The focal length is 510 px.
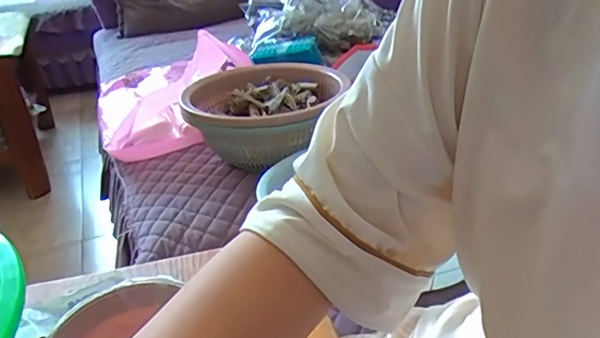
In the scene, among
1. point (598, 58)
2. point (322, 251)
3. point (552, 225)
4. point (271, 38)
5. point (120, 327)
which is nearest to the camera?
point (598, 58)

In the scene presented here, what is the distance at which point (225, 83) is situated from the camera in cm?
91.7

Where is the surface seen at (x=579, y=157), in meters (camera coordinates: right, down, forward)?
(0.122, -0.005, 0.223)

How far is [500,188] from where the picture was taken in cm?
25.8

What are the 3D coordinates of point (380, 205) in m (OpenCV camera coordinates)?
(0.044, 0.020, 0.281)

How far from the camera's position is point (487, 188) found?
0.865ft

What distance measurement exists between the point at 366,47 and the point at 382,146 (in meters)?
0.833

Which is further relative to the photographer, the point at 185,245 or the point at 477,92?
the point at 185,245

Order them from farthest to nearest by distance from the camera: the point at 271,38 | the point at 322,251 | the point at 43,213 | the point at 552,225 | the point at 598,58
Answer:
the point at 43,213
the point at 271,38
the point at 322,251
the point at 552,225
the point at 598,58

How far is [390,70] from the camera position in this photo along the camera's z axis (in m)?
0.270

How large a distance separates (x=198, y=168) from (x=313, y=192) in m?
0.614

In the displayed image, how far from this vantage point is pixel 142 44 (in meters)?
1.519

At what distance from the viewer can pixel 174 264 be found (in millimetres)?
539

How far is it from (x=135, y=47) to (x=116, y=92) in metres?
0.435

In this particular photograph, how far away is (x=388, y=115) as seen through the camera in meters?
0.271

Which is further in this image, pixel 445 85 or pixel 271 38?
pixel 271 38

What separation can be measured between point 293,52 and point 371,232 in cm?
78.4

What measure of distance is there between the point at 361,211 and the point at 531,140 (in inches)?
3.62

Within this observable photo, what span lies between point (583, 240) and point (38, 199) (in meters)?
1.800

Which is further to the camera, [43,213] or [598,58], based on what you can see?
[43,213]

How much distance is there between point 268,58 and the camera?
1.029m

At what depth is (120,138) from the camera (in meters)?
0.900

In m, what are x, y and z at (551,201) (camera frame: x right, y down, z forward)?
(0.117, 0.015, 0.237)
